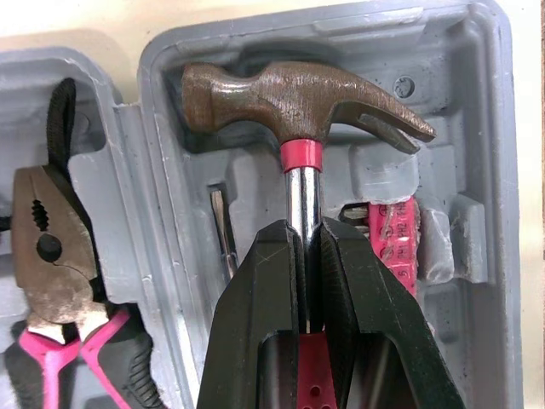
The hammer seen at 298,102 is how far from the camera? Answer in a sentence. From the lens, the hammer seen at 298,102 is about 9.9 centimeters away.
What's the depth of the spot at pixel 431,274 in this frame? Answer in a sentence. The camera is separated from the spot at pixel 431,274 by 12.3 centimeters.
What depth does the camera see the spot at pixel 423,60 at? Answer in a sentence. In this image, the depth of the spot at pixel 423,60 is roughly 11.7 centimeters.
What depth does the camera see the spot at pixel 487,18 at? Answer in a sentence. The camera depth at the spot at pixel 487,18 is 10.5 centimeters.
how far away is the spot at pixel 487,18 from the hammer seen at 298,102
Answer in a sentence. The hammer seen at 298,102 and the spot at pixel 487,18 are 6.7 centimeters apart.
Say the depth of the spot at pixel 377,128. Answer in a sentence. From where the picture was taken, the spot at pixel 377,128 is about 10.4 centimeters away.
From this vantage point, how far off is the spot at pixel 113,326? Answer in a sentence. Judging by eye, the spot at pixel 113,326 is 11.6 centimeters from the camera.
